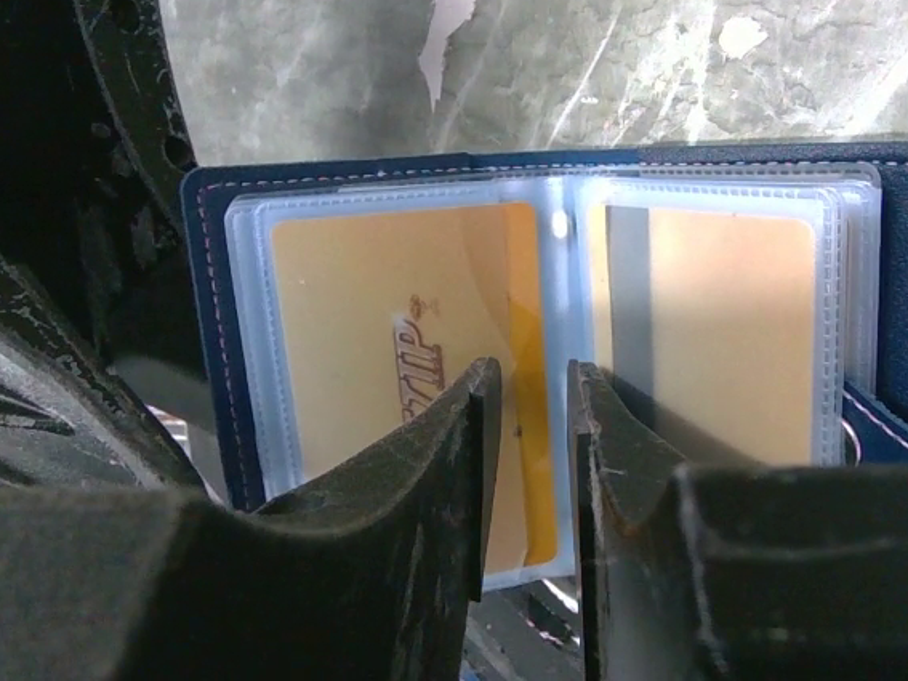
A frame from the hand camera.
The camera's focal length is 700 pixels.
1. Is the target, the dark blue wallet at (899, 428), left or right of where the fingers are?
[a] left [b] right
b
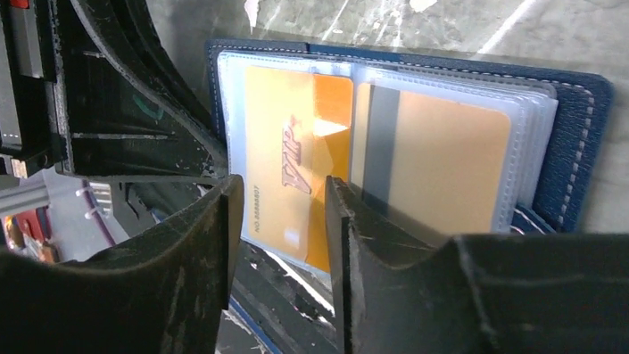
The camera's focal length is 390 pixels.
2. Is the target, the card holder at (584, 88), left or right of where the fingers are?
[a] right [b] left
a
